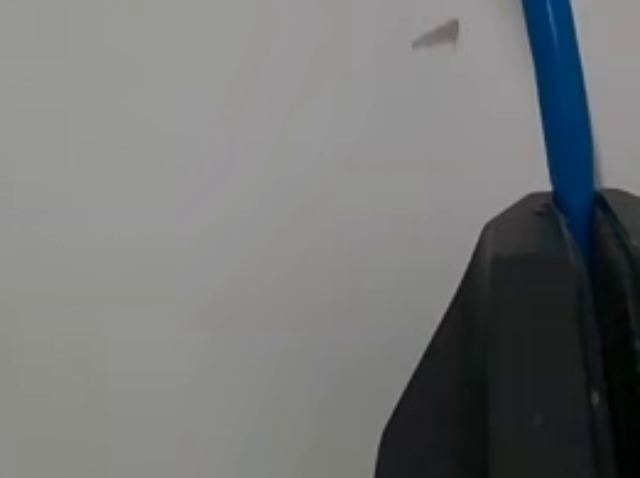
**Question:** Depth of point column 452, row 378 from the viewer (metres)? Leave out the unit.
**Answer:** 0.070

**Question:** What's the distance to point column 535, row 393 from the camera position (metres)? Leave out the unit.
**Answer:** 0.065

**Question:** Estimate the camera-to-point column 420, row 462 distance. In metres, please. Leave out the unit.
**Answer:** 0.065

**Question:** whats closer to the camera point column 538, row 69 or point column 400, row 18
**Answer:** point column 538, row 69

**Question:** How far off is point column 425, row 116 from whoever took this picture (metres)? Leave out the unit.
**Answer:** 0.119

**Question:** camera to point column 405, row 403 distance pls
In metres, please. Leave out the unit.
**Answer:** 0.069

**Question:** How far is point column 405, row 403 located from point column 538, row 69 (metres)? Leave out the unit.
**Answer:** 0.042

